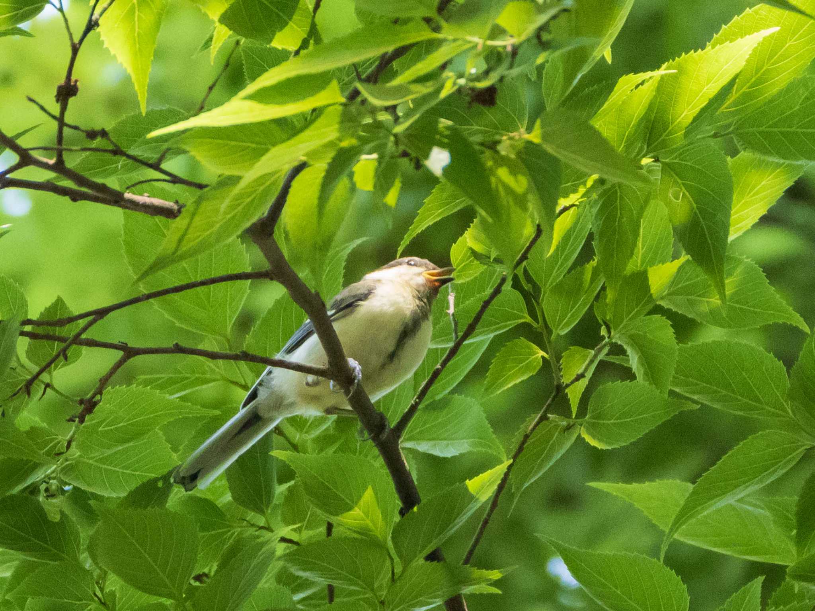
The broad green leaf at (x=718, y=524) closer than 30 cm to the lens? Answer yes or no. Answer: No.
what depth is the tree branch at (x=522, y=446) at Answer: 54.2 cm.
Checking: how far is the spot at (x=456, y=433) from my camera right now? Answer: 56.9 cm.
